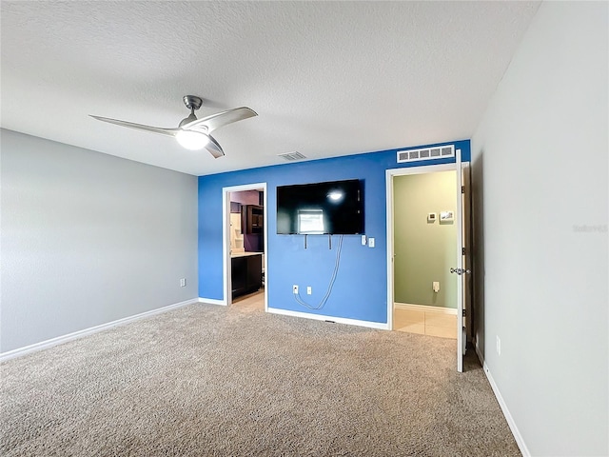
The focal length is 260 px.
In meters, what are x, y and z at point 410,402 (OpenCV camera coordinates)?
(0.79, 1.29, 1.95)

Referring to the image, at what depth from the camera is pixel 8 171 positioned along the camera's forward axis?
107 inches

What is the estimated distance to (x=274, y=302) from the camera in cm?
422

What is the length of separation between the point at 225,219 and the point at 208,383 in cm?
297

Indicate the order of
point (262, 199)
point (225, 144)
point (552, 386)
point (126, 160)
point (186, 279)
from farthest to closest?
point (262, 199), point (186, 279), point (126, 160), point (225, 144), point (552, 386)

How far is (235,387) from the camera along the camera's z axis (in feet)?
7.09

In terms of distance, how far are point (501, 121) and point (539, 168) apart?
2.51 feet

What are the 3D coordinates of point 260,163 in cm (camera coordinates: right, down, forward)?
(-69, -102, 410)

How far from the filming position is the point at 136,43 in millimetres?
1479

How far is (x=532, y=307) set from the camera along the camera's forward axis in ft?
4.51

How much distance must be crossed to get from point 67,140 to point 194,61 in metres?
2.49

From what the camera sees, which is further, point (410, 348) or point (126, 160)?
point (126, 160)

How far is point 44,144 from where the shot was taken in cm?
297

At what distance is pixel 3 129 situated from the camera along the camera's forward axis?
267cm

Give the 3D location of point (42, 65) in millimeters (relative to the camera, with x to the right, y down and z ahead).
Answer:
(-1657, -1032, 1653)

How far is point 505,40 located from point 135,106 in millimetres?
2635

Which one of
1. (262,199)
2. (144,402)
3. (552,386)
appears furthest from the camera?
(262,199)

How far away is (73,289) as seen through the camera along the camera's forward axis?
322cm

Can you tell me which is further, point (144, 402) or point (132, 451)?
point (144, 402)

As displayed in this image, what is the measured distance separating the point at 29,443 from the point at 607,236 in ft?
9.96

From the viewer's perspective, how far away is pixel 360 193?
3.59 metres

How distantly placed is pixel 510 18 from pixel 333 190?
8.18ft

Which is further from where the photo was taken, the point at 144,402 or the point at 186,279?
the point at 186,279
